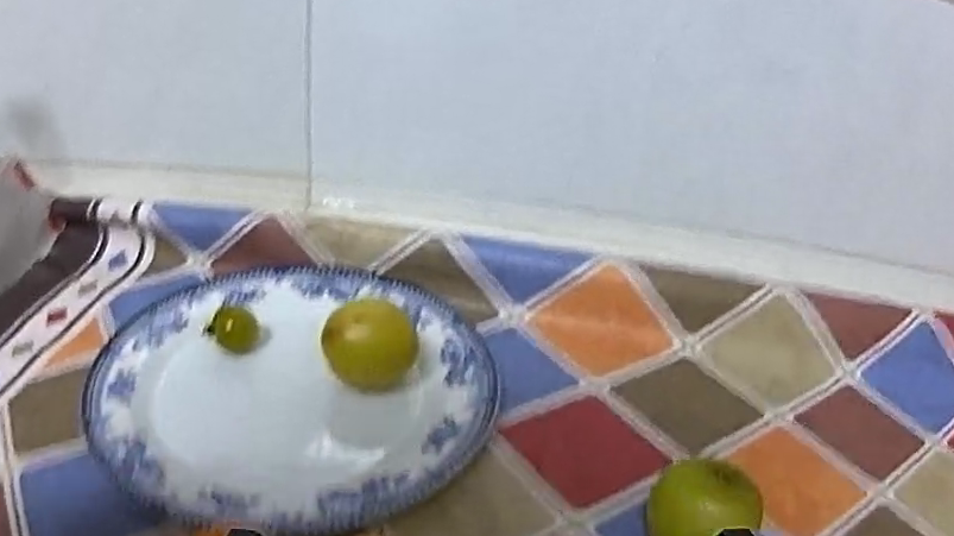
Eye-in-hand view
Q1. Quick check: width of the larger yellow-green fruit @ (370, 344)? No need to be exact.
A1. It's about 2 in across.

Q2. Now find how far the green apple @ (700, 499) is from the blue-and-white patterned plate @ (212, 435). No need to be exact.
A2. Around 9 in, point to point.

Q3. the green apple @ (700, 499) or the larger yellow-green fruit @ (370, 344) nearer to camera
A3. The green apple, by the look of it.

